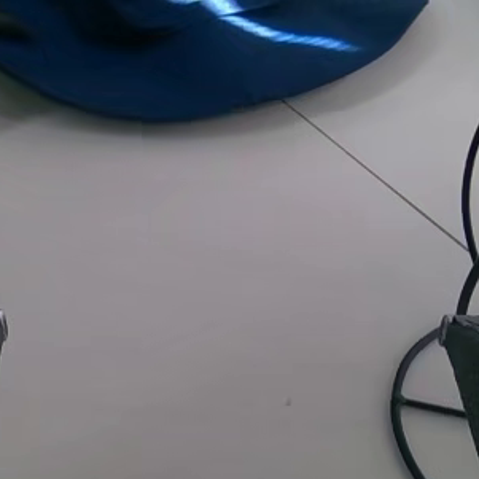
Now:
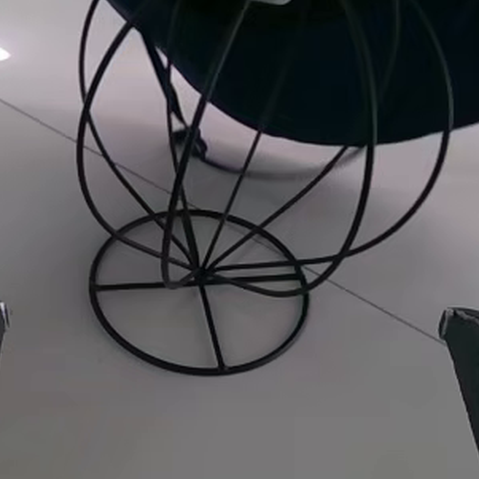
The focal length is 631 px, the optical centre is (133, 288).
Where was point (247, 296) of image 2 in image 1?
out of view
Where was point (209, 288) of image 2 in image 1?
out of view
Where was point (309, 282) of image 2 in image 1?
out of view
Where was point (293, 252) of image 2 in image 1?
out of view
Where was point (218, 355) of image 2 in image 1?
out of view
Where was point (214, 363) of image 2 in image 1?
out of view
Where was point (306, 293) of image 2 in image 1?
out of view
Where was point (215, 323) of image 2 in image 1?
out of view
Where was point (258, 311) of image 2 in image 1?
out of view
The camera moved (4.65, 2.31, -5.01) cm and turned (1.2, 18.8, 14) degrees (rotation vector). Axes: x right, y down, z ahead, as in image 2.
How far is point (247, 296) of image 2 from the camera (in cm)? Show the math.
In image 1: out of view, so can't triangulate
Depth by eye ≈ 35.1 cm
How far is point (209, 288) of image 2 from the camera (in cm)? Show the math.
In image 1: out of view, so can't triangulate
Depth by eye ≈ 35.3 cm
